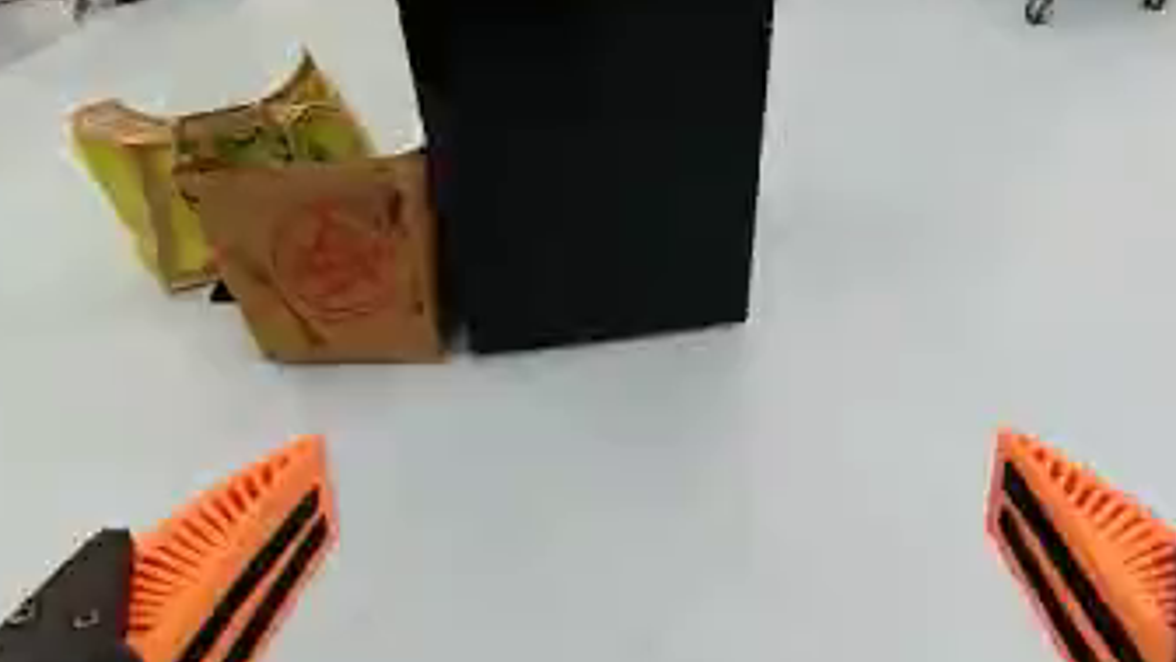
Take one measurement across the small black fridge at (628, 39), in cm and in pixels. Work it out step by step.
Physical size ~ 43.3 cm
Edge pixels: (408, 44), (768, 37)
Size in the image = sqrt((768 - 408)**2 + (44 - 37)**2) = 360 px
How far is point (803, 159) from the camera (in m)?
1.706
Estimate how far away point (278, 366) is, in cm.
128.6
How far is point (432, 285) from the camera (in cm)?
125.9
